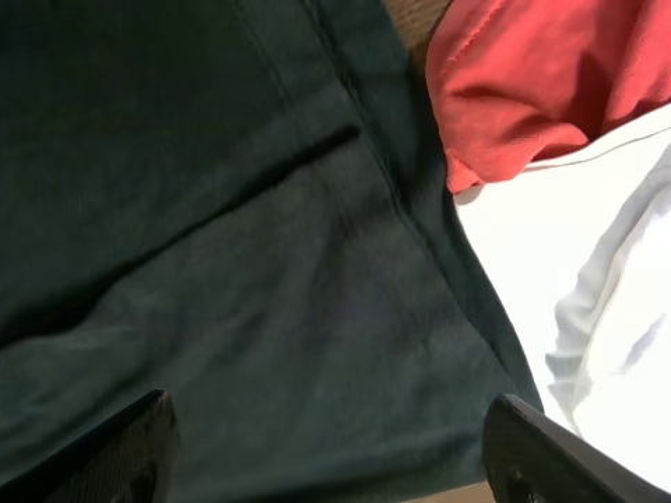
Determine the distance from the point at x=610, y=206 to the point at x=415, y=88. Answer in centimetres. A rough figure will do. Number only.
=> 9
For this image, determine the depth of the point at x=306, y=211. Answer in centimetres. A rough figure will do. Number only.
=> 20
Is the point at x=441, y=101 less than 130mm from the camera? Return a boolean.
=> False
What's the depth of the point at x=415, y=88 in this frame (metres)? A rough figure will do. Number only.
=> 0.18
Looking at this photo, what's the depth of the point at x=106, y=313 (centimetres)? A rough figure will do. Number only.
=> 24
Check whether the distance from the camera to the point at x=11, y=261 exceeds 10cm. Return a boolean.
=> True
